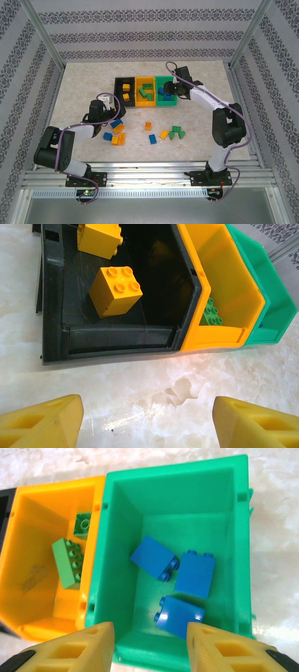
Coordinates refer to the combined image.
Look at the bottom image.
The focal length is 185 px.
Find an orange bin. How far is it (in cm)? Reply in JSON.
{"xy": [32, 532], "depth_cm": 22.2}
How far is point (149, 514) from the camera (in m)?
0.23
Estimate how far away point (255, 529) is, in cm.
19.5
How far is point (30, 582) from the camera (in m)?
0.22
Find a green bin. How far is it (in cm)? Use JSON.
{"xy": [121, 541], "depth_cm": 18.3}
